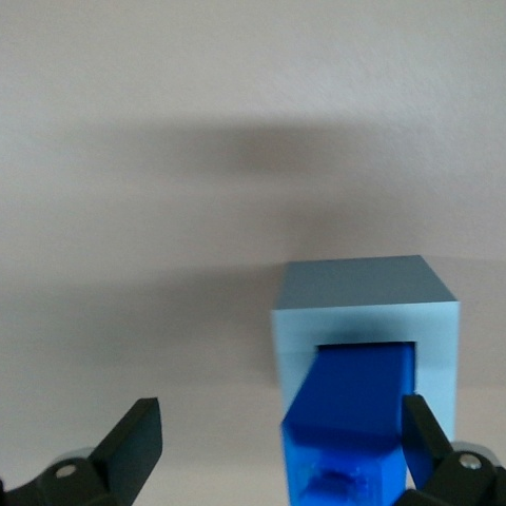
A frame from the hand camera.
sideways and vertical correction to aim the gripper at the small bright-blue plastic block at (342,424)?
Getting the TCP in line with the small bright-blue plastic block at (342,424) takes 2.2 centimeters to the right and 1.1 centimeters down.
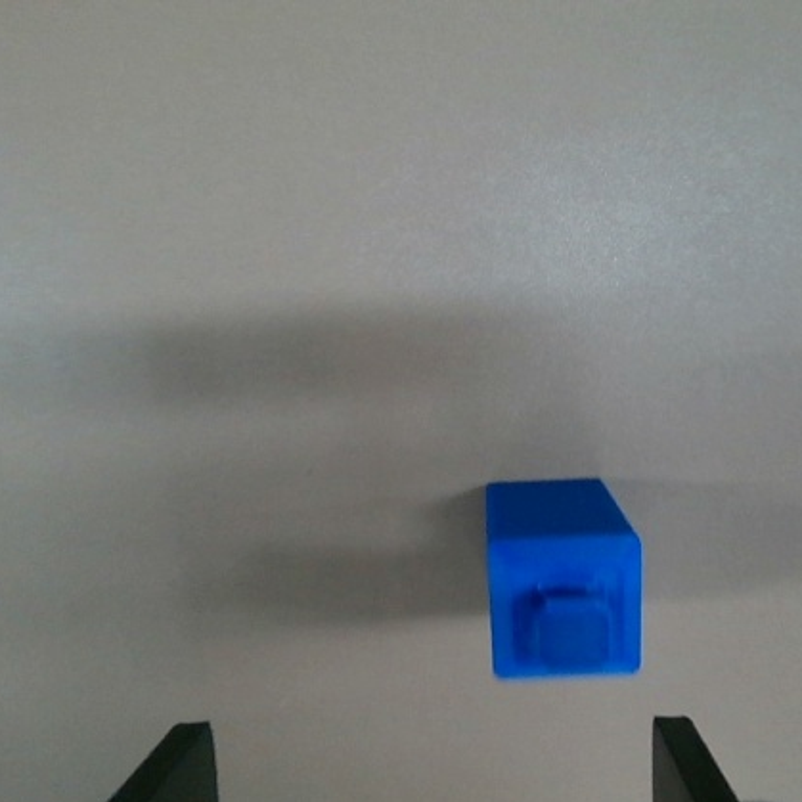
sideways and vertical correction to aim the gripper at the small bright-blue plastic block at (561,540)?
Getting the TCP in line with the small bright-blue plastic block at (561,540) takes 3.1 centimeters to the right and 2.2 centimeters up.
